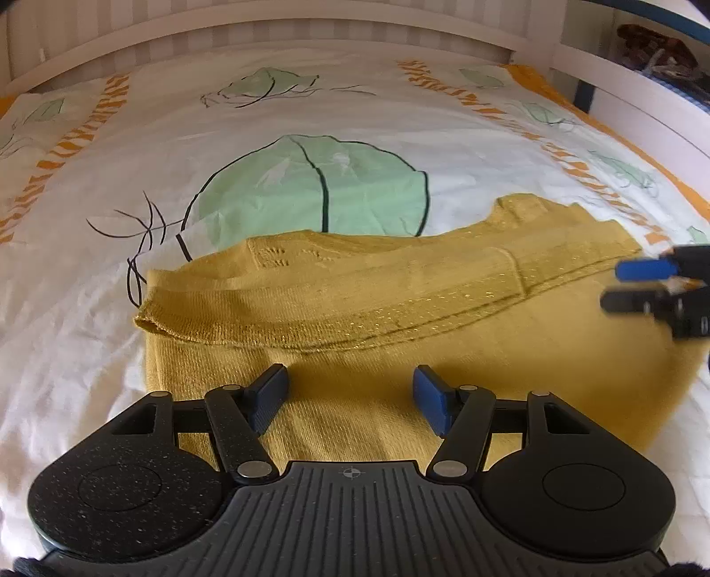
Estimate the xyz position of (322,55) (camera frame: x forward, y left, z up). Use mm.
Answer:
(732, 78, 664)

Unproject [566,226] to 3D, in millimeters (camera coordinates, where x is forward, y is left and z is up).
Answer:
(263, -206, 68)

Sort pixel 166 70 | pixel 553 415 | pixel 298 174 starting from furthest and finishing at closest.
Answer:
pixel 166 70 > pixel 298 174 > pixel 553 415

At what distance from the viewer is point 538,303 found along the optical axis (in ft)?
0.617

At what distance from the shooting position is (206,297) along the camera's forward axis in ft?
0.569

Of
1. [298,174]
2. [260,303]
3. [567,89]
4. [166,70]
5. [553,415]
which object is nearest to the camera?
[553,415]

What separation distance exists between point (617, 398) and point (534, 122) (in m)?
0.650

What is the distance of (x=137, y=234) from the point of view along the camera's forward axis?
0.241 metres

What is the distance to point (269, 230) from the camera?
0.251 meters

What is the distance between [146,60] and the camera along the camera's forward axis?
0.640 metres

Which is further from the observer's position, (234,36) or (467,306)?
(234,36)

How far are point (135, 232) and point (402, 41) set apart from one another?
3.385 feet

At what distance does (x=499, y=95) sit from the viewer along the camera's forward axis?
67.7cm

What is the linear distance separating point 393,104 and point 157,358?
0.515 metres

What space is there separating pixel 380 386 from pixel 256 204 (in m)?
0.192

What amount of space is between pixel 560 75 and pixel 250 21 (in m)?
1.035

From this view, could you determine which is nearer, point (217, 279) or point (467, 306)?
point (467, 306)

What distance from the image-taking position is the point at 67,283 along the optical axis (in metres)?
0.191

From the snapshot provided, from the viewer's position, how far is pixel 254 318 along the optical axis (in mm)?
170

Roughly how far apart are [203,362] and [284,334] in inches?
1.72

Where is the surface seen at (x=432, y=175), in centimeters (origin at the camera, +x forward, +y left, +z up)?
(31.4, -8.3, 12.3)

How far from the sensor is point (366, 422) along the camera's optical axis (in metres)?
0.138

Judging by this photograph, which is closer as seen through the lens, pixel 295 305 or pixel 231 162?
pixel 295 305
